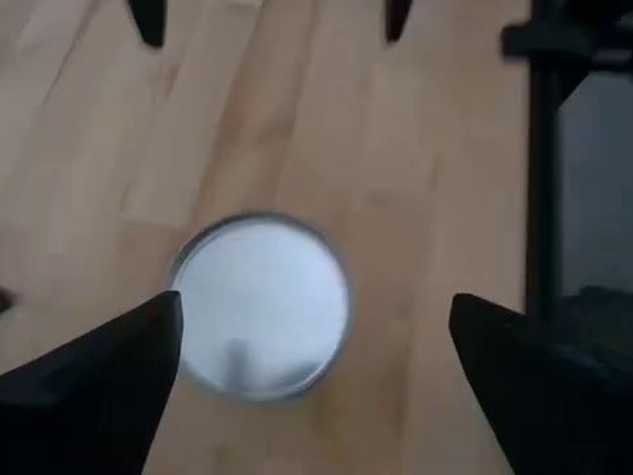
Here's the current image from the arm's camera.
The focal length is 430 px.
the depth at pixel column 99, row 253? [centimetres] Number only. Answer: 25.7
Can you tell me which is farther away, pixel column 317, row 314 or pixel column 497, row 156? Answer: pixel column 497, row 156
Distance from camera to pixel column 508, row 389: does it exceed 17 cm? True or false? Answer: false
Now find how far pixel column 508, row 389 is from pixel column 497, row 156. [centimetres] Number only. Answer: 22.8
Where along the depth axis is pixel column 50, row 276, counting from the camera? [centimetres] Number only. Answer: 25.2
depth of pixel column 615, row 37
[centimetres] Number only. Answer: 48.5
From the viewpoint of this shot, is pixel column 189, row 256 under 40 cm away? True or false? Answer: true
